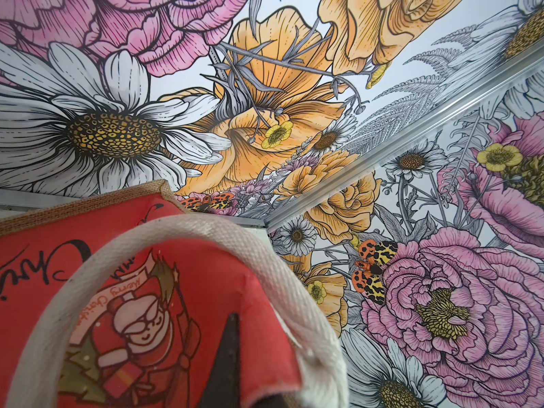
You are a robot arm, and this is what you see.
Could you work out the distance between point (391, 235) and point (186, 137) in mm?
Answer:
568 millimetres
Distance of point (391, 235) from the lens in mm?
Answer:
647 millimetres
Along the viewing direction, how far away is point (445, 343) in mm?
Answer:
576 millimetres
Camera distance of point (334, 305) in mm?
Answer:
695 millimetres
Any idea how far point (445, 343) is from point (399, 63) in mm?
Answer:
568 millimetres
